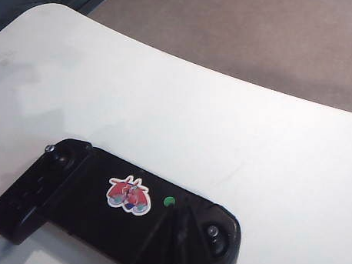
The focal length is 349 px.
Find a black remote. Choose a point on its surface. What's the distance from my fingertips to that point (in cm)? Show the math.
Where the fingertips would meet: pixel (181, 219), depth ≈ 9.6 cm
Black remote: pixel (80, 197), depth ≈ 32.8 cm
Ahead = object depth - fingertip depth = 32.8 - 9.6 = 23.2 cm
Right of the fingertips ≈ -11.6 cm
Down from the fingertips ≈ 6.9 cm
Distance = sqrt(ahead^2 + right^2 + down^2) = sqrt(23.2^2 + (-11.6)^2 + 6.9^2) = 26.8 cm
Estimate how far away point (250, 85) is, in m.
0.440
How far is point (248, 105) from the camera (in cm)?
42.0
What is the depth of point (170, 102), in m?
0.431
